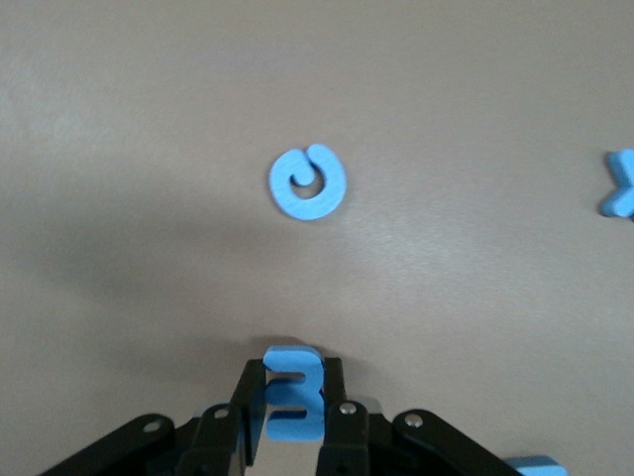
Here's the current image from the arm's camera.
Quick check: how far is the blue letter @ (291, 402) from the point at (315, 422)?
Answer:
0.013 m.
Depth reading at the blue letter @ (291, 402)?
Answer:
0.153 m.
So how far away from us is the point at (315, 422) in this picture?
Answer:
0.153 m.
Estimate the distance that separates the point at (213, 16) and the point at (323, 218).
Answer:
0.101 m.
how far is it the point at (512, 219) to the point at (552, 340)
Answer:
0.060 m.
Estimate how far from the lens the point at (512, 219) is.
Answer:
0.177 m.
